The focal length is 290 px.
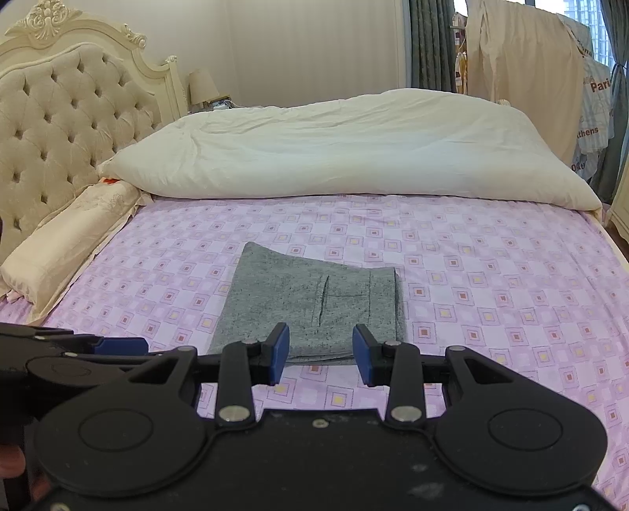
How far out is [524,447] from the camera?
1.51 inches

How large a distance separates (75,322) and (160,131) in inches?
39.92

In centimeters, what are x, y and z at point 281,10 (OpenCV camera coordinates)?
(-32.0, -216.6, 184.0)

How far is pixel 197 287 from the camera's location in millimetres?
574

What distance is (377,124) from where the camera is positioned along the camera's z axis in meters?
1.021

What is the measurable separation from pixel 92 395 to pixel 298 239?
24.15 inches

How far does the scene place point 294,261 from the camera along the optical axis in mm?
556

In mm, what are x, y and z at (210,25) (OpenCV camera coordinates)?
(-912, -1979, 1745)

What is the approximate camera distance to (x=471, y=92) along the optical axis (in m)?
1.613

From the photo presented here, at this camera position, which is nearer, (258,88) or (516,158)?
(516,158)

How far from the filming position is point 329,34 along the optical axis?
1.905 metres

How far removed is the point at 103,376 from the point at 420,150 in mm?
905

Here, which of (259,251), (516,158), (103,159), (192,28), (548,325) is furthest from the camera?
(192,28)

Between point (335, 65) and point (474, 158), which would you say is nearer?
point (474, 158)

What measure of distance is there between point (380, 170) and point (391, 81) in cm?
178.6

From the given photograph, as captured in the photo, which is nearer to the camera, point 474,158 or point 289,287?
point 289,287

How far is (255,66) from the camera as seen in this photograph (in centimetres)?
217.8

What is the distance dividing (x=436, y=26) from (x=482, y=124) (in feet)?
5.245

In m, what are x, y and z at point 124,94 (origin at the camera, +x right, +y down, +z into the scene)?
(-1.043, -0.893, 1.134)

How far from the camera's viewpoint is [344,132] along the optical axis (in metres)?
1.014

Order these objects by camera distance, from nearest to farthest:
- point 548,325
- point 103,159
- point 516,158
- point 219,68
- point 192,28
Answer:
point 548,325
point 516,158
point 103,159
point 192,28
point 219,68

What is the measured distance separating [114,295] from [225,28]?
258.7 centimetres

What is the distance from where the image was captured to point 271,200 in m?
0.835
